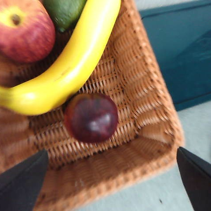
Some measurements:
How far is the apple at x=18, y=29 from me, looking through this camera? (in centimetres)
20.5
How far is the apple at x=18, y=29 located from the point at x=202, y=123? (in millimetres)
272
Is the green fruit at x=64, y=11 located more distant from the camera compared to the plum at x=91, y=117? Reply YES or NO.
YES.
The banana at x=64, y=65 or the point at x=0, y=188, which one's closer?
point at x=0, y=188
